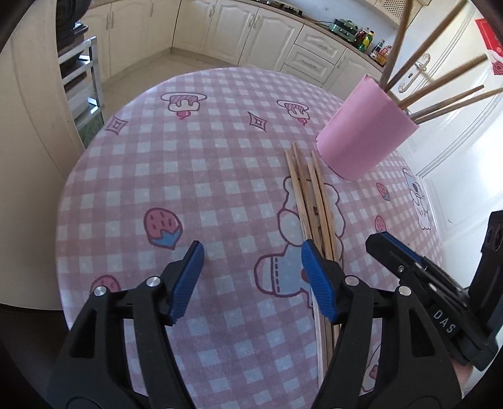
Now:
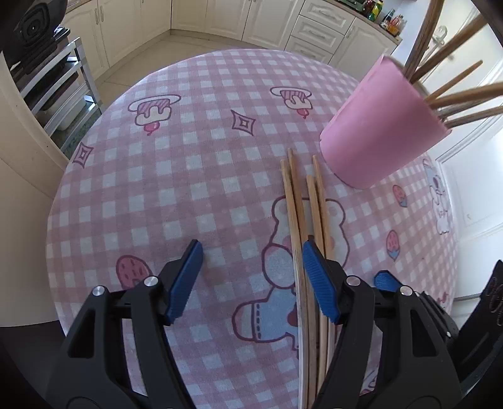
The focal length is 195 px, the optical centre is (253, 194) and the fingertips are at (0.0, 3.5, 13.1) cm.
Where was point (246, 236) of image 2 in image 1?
[264, 200]
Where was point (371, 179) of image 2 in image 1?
[358, 170]
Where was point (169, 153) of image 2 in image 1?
[200, 133]
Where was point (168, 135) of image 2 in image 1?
[198, 121]
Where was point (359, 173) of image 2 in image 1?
[348, 165]
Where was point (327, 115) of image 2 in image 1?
[321, 125]
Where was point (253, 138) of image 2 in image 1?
[266, 133]
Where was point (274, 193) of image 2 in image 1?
[284, 172]
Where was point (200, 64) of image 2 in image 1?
[219, 75]
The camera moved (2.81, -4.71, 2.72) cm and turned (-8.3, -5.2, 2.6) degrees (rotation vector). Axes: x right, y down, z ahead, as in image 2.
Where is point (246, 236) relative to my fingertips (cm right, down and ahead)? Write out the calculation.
Same point in image 1: (264, 200)
Lens distortion: small
Corrected for the turn = (264, 200) rotated by (8.3, 5.2, -2.6) degrees = (282, 171)
Disparity in y = 171 − 236 = -65 px
Pixels from centre = 171 − 194 = -23 px
Depth = (focal length × move down − pixels from centre × move ahead) / disparity = (195 × (-4.71) − (-23) × 2.72) / (-65) = (-918.45 − (-62.56)) / (-65) = -855.89 / (-65) = 13.2 cm
Right of the camera = (x − centre x) × depth / focal length = (246 − 253) × 13.2 / 195 = -0.5 cm
Down from the camera = (y − centre y) × depth / focal length = (236 − 194) × 13.2 / 195 = 2.8 cm
From the fingertips = (right, down, depth) − fingertips = (-0.5, 2.8, 13.2) − (0.0, 3.5, 13.1) = (-0.5, -0.7, 0.1) cm
Between the fingers? yes
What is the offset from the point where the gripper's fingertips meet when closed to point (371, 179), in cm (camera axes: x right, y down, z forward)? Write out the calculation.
Same point in image 1: (358, 170)
Lens distortion: significant, but it mostly cancels in the depth
Corrected for the turn = (358, 170) rotated by (8.3, 5.2, -2.6) degrees = (384, 133)
Disparity in y = 133 − 179 = -46 px
Pixels from centre = 133 − 194 = -61 px
Depth = (focal length × move down − pixels from centre × move ahead) / disparity = (195 × (-4.71) − (-61) × 2.72) / (-46) = (-918.45 − (-165.92)) / (-46) = -752.53 / (-46) = 16.4 cm
Right of the camera ≈ 11.6 cm
Down from the camera ≈ -1.4 cm
From the fingertips = (right, down, depth) − fingertips = (11.6, -1.4, 16.4) − (0.0, 3.5, 13.1) = (11.6, -4.9, 3.3) cm
Between the fingers? no
